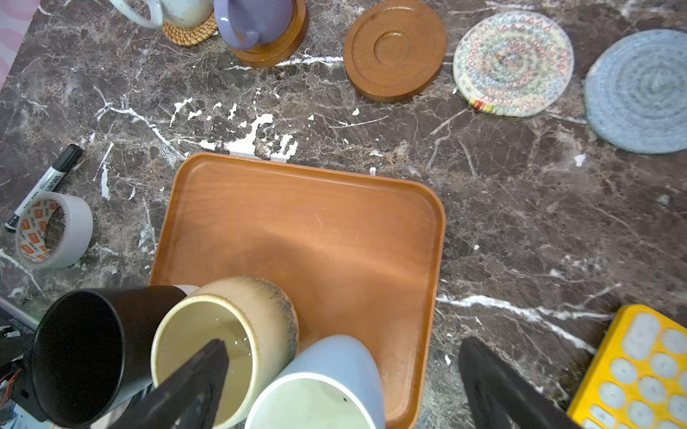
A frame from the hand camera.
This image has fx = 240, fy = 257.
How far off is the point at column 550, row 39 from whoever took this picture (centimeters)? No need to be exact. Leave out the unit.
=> 23
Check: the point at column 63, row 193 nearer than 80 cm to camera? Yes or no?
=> yes
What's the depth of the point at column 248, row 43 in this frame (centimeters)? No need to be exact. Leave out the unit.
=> 26
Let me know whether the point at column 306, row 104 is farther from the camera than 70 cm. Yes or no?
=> no
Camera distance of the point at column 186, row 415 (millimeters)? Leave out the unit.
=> 76
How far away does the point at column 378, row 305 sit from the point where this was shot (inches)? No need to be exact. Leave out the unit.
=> 9
